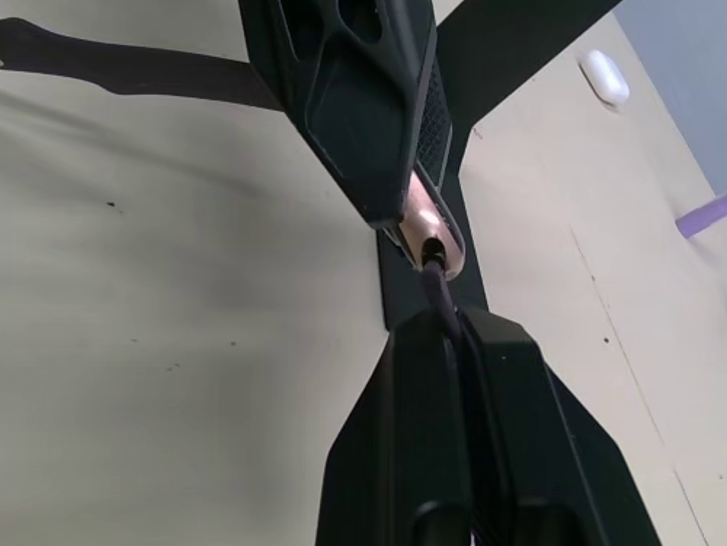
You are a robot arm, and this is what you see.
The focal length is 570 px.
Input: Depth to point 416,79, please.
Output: Approx. 80 mm
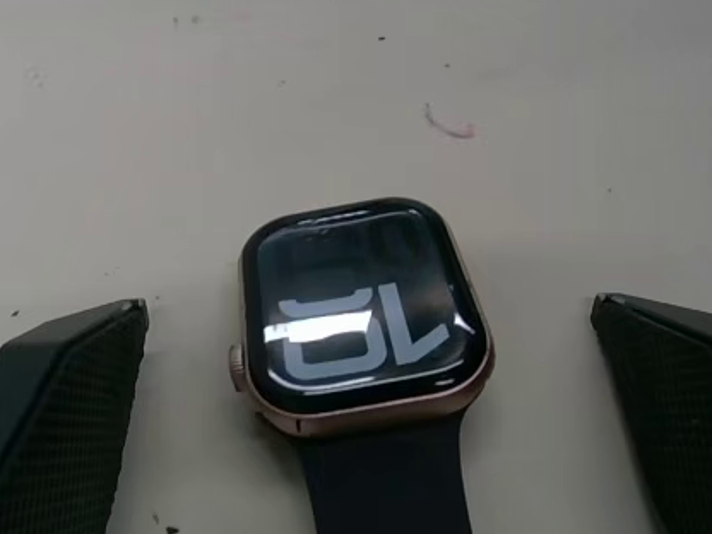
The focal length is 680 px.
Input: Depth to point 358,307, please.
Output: Approx. 91 mm
